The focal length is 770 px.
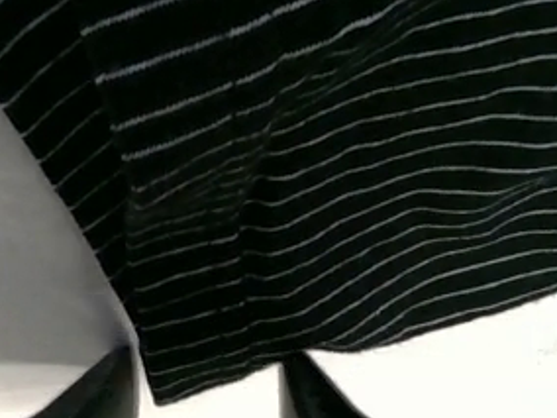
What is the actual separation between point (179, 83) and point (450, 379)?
0.484 feet

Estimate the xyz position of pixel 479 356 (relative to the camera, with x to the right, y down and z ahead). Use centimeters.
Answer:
(5.0, 3.7, 19.3)

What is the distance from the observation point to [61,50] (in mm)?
85

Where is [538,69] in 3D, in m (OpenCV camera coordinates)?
(0.035, -0.019, 0.108)

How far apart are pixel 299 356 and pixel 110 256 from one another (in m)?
0.04

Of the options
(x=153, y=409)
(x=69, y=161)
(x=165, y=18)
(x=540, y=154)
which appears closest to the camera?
(x=165, y=18)

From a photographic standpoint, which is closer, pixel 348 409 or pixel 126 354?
pixel 348 409

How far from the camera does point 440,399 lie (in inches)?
8.24

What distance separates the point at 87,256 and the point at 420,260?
0.193 feet

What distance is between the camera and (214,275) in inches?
4.81

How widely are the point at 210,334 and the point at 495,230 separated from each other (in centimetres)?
5.3

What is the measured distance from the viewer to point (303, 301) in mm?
136

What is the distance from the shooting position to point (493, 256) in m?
0.14

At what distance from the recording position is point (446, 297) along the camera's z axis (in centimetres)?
15.2

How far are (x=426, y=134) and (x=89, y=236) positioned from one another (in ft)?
0.17

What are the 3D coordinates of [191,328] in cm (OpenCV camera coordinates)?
(-1.5, 2.0, 12.9)

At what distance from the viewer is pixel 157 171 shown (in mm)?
82

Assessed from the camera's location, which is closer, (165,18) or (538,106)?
(165,18)

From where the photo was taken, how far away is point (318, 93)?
3.74 inches

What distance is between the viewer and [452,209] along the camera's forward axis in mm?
129

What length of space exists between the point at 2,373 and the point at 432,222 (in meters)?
0.08

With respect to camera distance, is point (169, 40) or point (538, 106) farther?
point (538, 106)

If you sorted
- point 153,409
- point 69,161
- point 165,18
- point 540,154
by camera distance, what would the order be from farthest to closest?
point 153,409
point 540,154
point 69,161
point 165,18
